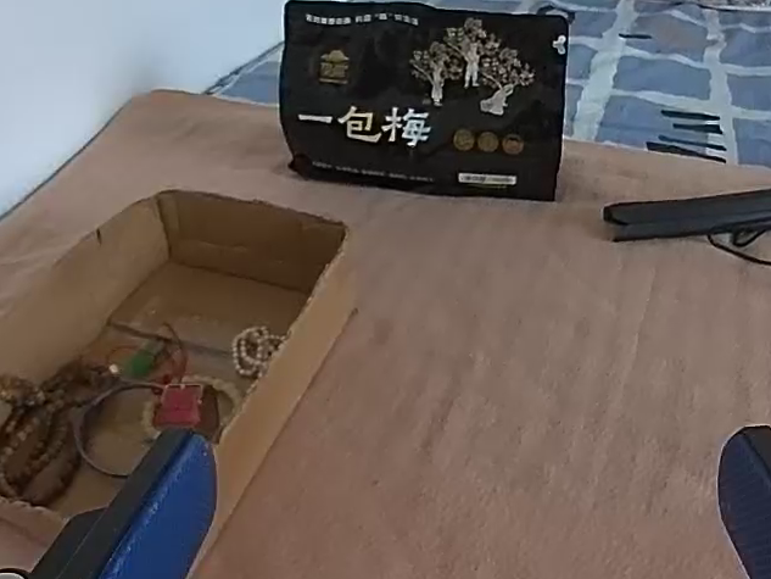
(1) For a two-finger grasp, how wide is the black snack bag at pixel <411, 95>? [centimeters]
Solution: approximately 14.9 centimeters
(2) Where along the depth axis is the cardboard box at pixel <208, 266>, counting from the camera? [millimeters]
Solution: approximately 520 millimeters
